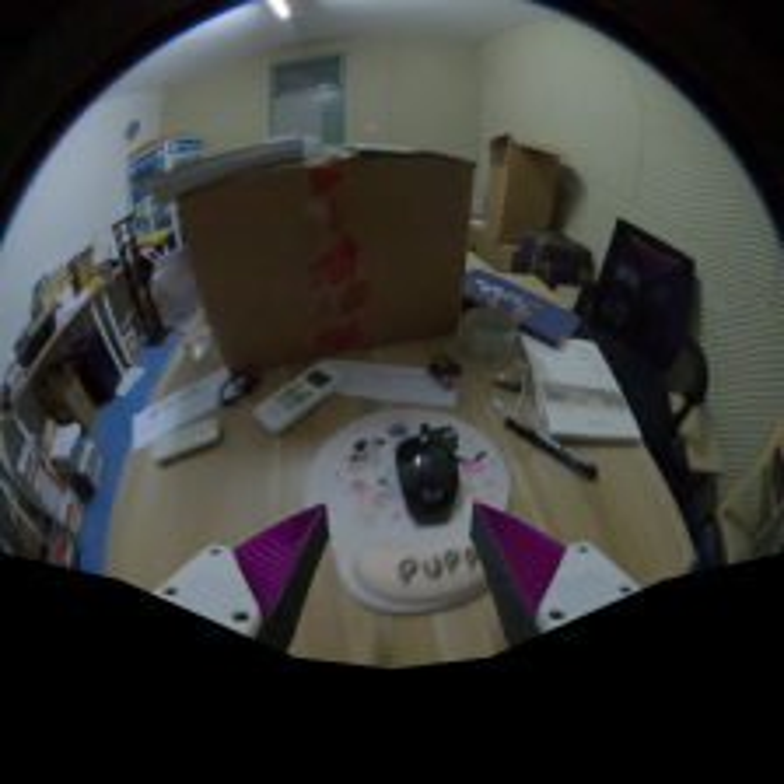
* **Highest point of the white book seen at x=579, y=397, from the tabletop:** 17 millimetres
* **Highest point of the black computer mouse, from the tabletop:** 43 millimetres
